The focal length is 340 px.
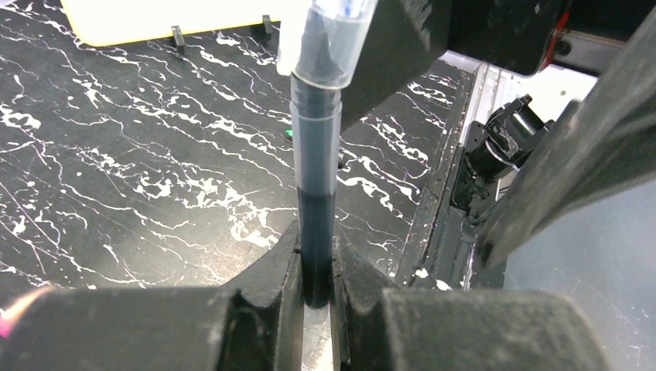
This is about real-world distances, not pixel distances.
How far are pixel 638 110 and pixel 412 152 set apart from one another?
0.498 meters

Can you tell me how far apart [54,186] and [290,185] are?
286 mm

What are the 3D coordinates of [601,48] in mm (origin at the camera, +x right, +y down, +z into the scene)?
(92, -46, 109)

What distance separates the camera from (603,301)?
1.642 feet

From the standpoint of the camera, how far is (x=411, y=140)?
56.7 cm

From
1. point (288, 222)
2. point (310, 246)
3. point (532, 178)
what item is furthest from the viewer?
point (288, 222)

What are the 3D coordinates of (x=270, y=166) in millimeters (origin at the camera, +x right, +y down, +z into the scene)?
(-73, -32, 478)

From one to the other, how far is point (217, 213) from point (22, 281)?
0.676 feet

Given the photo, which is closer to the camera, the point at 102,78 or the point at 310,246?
the point at 310,246

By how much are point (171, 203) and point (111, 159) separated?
10.0 centimetres

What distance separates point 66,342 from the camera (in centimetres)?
3.1

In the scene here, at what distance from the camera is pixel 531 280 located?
1.603 feet

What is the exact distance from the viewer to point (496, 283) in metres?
0.473

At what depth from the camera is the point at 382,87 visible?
0.411ft

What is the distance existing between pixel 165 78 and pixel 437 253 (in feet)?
1.582

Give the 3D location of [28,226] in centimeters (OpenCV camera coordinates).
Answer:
(-32.7, 4.2, 36.8)

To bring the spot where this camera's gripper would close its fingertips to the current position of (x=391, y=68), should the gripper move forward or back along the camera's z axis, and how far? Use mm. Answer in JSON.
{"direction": "back", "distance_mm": 26}

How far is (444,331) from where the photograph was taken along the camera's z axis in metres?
0.032

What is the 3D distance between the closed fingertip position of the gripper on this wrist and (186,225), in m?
0.309

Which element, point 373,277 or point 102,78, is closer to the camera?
point 373,277

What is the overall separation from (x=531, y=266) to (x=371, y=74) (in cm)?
51.3

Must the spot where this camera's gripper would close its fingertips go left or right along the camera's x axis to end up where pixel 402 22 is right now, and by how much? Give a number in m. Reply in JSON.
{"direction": "right", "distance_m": 0.030}

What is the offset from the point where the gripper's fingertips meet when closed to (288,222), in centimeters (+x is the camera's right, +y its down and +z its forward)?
(-4.2, 2.7, 29.4)

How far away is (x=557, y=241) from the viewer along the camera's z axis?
1.759 ft

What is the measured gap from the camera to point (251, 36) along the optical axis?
59.7 cm

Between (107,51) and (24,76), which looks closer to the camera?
(24,76)

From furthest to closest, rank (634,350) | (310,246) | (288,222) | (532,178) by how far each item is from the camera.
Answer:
(634,350), (288,222), (310,246), (532,178)
